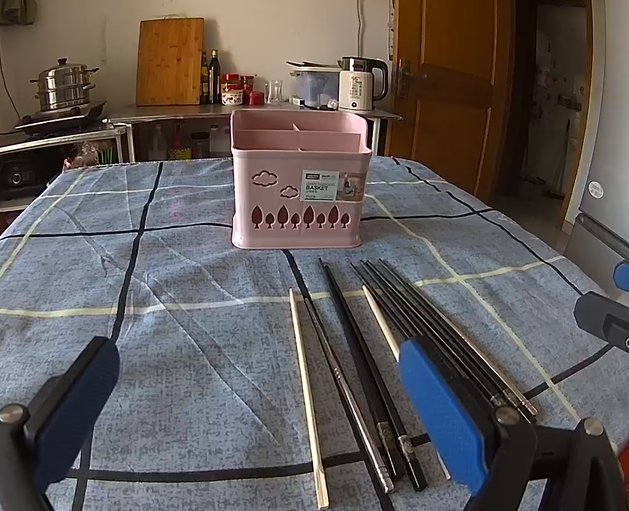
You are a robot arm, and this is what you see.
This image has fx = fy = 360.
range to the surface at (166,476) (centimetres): 15
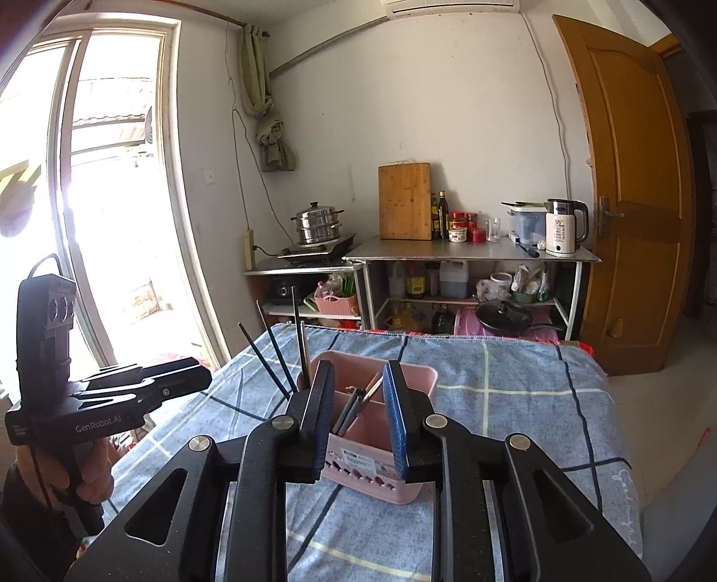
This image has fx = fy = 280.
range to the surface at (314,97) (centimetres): 141
